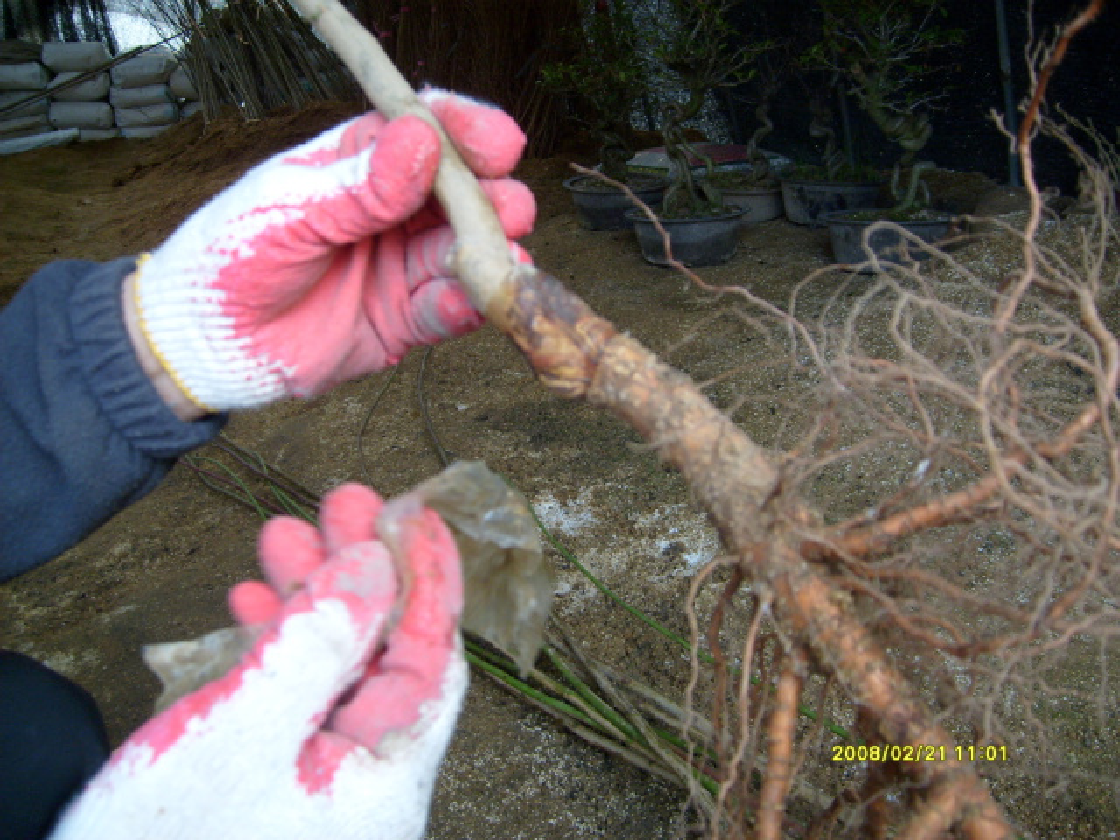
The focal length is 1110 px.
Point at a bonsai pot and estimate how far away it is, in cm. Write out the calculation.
Location: (881, 237)
Edge pixels: (830, 238), (947, 231)
Size in the image = sqrt((947 - 830)^2 + (238 - 231)^2) = 117 px
Real size ≈ 33.1 cm
Depth = focal length * real size / size in the image = 1110 * 33.1 / 117 = 314.0 cm
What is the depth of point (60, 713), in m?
1.454
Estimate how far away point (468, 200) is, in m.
1.457
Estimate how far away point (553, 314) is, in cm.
141.6
